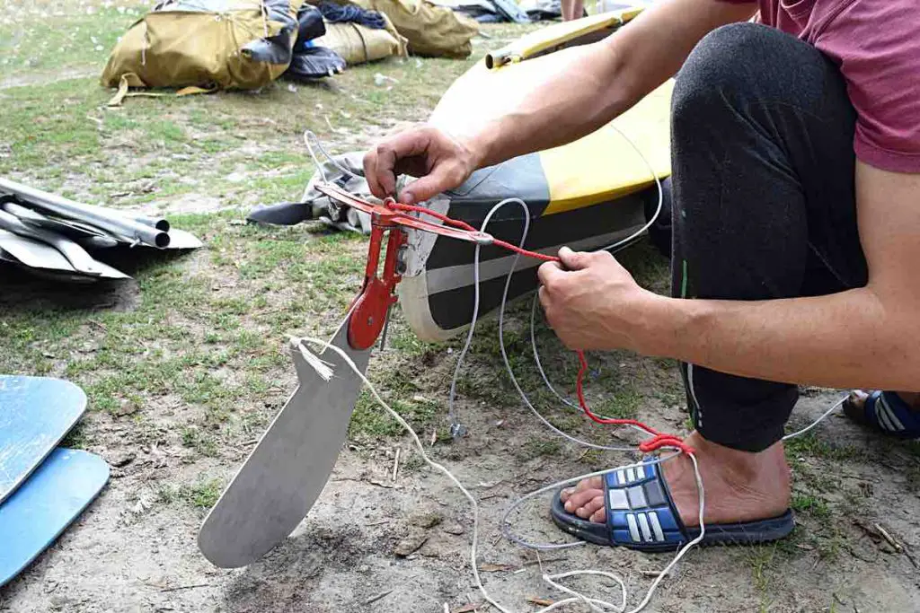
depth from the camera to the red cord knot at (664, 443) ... 1.60 meters
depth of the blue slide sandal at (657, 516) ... 1.54 meters
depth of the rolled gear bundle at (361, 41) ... 4.34 meters
